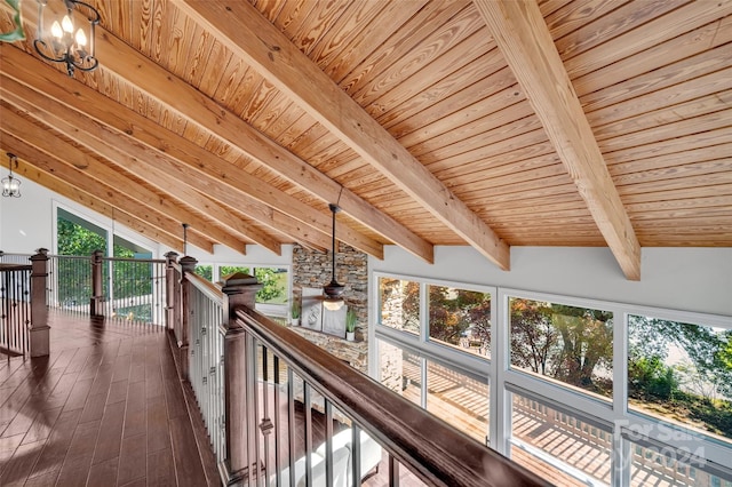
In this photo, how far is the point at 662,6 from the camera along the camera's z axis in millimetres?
1642

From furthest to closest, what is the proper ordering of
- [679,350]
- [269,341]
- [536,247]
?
[536,247] > [679,350] > [269,341]

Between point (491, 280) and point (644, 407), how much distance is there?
207 cm

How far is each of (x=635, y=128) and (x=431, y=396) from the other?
4.86m

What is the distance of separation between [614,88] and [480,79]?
783 mm

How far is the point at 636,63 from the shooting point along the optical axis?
1.93 m

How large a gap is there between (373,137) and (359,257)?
4.15 meters

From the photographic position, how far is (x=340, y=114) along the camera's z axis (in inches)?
107

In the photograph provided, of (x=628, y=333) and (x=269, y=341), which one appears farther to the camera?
(x=628, y=333)

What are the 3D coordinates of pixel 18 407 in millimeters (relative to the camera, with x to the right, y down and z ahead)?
(-2508, 1186, 2529)

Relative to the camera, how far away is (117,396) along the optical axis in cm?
273

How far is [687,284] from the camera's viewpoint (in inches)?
128

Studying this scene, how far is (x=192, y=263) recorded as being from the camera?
9.44ft

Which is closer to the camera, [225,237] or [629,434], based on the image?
[629,434]

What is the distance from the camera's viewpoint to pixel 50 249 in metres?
8.59

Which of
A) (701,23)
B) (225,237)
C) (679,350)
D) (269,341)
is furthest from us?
(225,237)

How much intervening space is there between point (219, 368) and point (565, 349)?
4111 millimetres

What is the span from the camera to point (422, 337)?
19.5 feet

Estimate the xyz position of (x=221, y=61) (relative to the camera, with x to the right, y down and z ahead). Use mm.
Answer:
(-1145, -1443, 2770)

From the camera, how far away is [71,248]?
8930mm

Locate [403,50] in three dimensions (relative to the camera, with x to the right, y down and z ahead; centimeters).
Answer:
(24, -124, 226)

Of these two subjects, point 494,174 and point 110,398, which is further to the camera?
point 494,174

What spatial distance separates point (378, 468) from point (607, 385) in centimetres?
315
